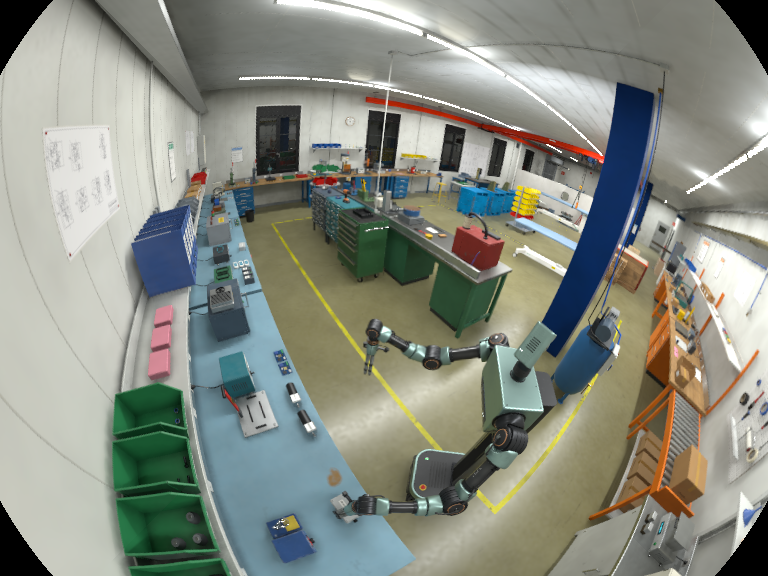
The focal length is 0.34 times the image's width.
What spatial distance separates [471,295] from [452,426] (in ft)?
4.605

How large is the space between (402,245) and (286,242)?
8.277ft

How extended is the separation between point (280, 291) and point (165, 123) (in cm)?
267.7

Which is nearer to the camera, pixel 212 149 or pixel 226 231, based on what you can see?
pixel 226 231

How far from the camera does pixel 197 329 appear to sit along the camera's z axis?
5.438ft

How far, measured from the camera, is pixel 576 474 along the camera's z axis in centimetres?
160.6

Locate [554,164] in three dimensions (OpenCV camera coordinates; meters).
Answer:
(12.131, -8.787, 14.679)

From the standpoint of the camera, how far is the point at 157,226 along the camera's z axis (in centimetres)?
100.2

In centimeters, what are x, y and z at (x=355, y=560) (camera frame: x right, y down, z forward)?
(-11.8, 113.2, 67.5)

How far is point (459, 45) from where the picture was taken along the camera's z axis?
201.9cm

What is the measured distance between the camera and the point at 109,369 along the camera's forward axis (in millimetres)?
512

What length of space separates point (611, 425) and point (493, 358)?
2.809 m

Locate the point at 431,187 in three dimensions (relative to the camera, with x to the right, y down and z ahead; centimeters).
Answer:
(189.2, -400.3, 991.3)

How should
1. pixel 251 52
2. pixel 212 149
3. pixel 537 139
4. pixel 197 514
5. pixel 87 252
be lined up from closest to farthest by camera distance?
pixel 197 514 < pixel 87 252 < pixel 251 52 < pixel 212 149 < pixel 537 139

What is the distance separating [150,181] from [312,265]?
3.103m

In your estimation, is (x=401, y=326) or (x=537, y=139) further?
(x=537, y=139)

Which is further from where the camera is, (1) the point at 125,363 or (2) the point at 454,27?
(2) the point at 454,27

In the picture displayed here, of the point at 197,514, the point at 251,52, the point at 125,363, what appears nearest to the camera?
the point at 197,514

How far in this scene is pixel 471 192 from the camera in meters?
7.373

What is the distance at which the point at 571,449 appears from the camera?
1849 mm

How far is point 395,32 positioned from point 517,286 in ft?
14.460

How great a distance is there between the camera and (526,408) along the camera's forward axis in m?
0.751

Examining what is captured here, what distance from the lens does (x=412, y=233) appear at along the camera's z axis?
342.9 cm
